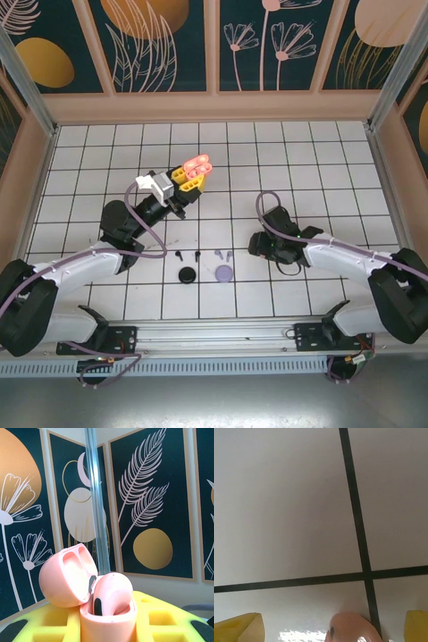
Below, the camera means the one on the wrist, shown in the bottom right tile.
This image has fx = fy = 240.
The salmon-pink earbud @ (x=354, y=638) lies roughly 2cm from the fingertips.
